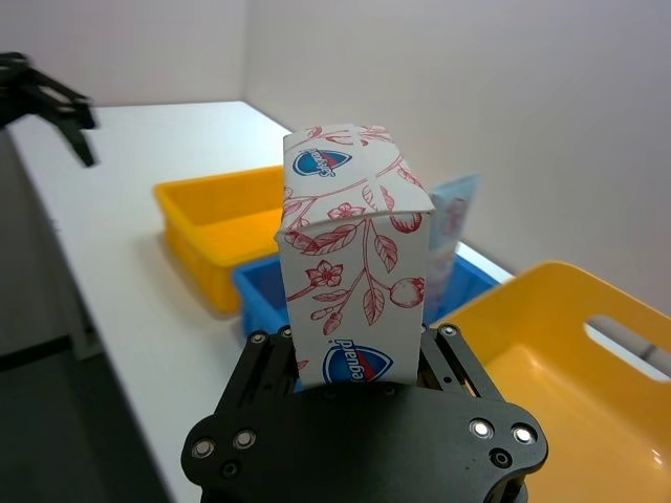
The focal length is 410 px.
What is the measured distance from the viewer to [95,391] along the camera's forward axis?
1059mm

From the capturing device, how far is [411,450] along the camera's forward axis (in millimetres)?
99

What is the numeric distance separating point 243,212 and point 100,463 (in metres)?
0.77

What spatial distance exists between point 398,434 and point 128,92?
96.4 centimetres

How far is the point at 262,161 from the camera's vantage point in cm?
76.1

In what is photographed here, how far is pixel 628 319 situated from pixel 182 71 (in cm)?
92.9

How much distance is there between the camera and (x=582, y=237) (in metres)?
0.51

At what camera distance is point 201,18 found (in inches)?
34.02

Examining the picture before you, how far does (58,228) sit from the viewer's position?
0.51 m

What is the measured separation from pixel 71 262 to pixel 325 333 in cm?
46.6

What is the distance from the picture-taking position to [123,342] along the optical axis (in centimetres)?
39.3

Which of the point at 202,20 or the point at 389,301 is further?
the point at 202,20

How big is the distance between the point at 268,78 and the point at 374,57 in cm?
33.3

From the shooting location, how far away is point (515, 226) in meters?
0.58

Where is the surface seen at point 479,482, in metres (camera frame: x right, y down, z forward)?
(0.032, 0.052, 0.091)

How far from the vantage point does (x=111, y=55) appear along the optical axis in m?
0.81

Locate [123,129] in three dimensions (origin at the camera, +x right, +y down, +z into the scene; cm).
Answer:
(-40.3, -22.7, 77.0)

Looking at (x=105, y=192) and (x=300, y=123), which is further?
(x=300, y=123)

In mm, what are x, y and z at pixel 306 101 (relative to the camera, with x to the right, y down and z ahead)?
(-63, -306, 846)

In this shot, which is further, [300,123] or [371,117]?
[300,123]

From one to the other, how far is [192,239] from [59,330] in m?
0.95

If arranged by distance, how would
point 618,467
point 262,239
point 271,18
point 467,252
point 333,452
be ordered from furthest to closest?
point 271,18
point 467,252
point 262,239
point 618,467
point 333,452

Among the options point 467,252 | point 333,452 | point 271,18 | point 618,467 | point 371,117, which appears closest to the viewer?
point 333,452
